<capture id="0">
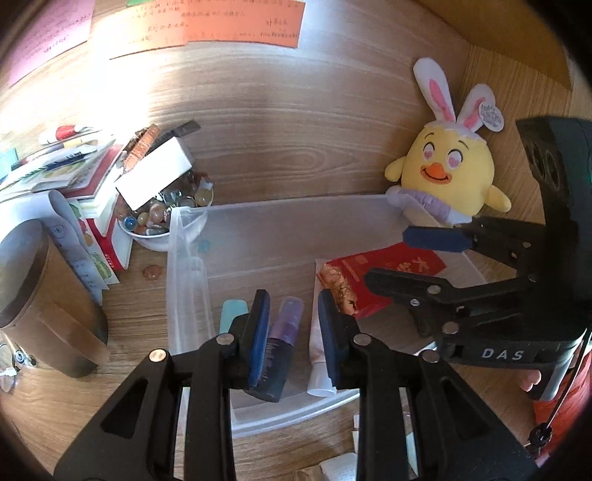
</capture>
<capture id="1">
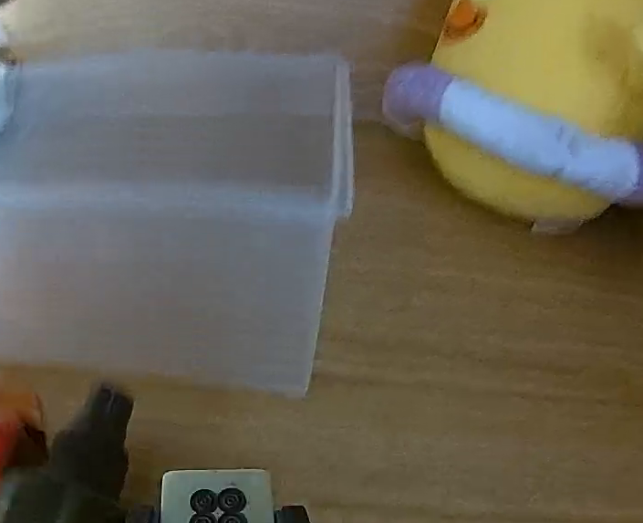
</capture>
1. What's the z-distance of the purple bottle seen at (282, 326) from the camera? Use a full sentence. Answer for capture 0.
The purple bottle seen at (282, 326) lies at roughly 166 millimeters from the camera.
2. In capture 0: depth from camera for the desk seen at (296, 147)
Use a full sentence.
The distance from the camera to the desk seen at (296, 147) is 284 millimeters.
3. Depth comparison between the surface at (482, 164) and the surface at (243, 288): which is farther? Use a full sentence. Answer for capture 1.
Of the surface at (482, 164) and the surface at (243, 288), the one farther from the camera is the surface at (482, 164).
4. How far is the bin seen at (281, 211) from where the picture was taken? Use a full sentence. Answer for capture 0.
The distance between the lens and the bin seen at (281, 211) is 197 millimeters.
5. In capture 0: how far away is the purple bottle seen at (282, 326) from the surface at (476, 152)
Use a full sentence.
The segment joining the surface at (476, 152) and the purple bottle seen at (282, 326) has a length of 322 millimeters.
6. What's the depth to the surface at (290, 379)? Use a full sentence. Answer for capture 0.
The camera's distance to the surface at (290, 379) comes out to 157 millimeters.
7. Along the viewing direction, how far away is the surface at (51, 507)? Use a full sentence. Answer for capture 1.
The distance from the camera to the surface at (51, 507) is 110 millimeters.
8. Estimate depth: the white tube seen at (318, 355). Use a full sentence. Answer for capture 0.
From the lens, the white tube seen at (318, 355) is about 155 millimeters away.
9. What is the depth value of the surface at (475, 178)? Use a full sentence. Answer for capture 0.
The estimated depth of the surface at (475, 178) from the camera is 228 millimeters.
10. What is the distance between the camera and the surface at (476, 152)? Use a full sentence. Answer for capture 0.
Relative to the camera, the surface at (476, 152) sits at a depth of 222 millimeters.
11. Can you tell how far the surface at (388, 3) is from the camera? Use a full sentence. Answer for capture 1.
The camera is separated from the surface at (388, 3) by 356 millimeters.
